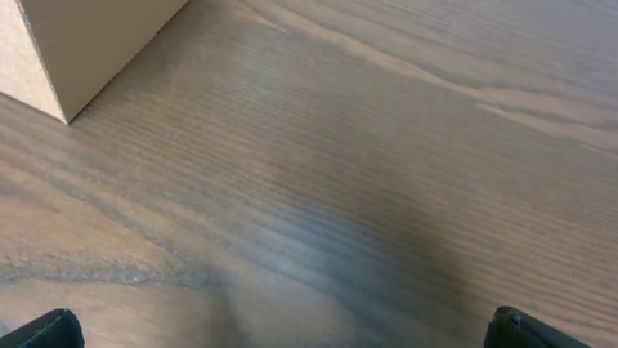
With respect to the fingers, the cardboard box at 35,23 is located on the left.
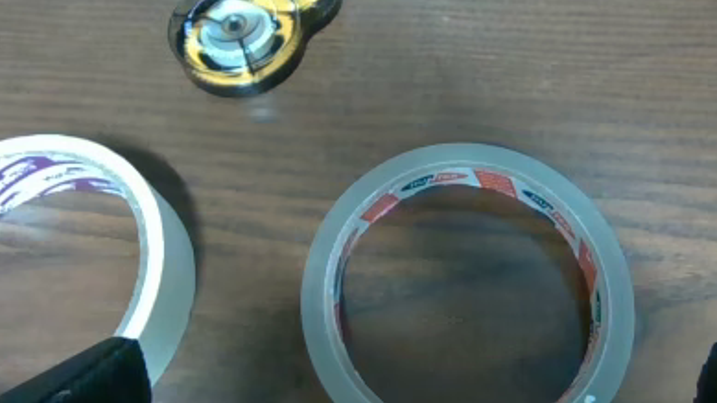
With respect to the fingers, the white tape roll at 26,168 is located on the left.
